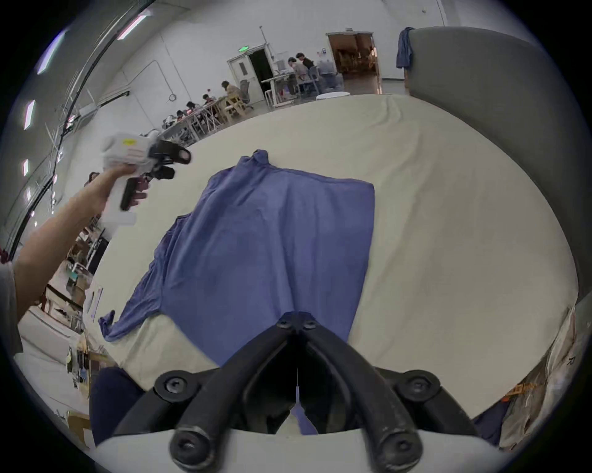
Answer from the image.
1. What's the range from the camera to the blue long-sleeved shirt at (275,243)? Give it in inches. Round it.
12 in or so.
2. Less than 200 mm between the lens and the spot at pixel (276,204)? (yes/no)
no
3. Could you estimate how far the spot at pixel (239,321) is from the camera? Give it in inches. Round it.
The spot at pixel (239,321) sits about 9 in away.
